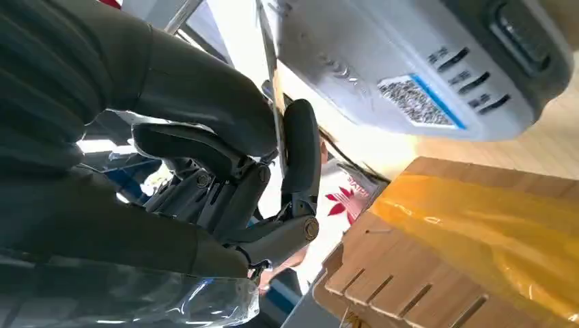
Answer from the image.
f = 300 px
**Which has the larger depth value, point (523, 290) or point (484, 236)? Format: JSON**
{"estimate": "point (484, 236)"}

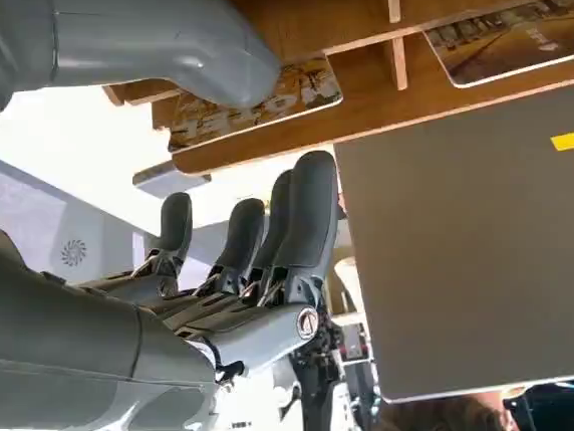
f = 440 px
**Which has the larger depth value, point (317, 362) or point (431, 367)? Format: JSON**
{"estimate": "point (317, 362)"}

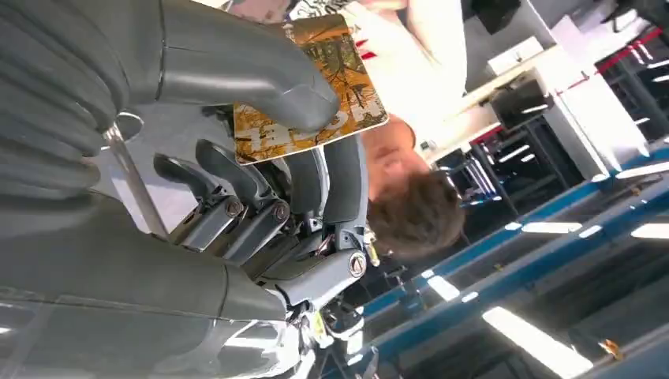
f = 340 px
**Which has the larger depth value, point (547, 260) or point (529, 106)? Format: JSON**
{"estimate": "point (547, 260)"}

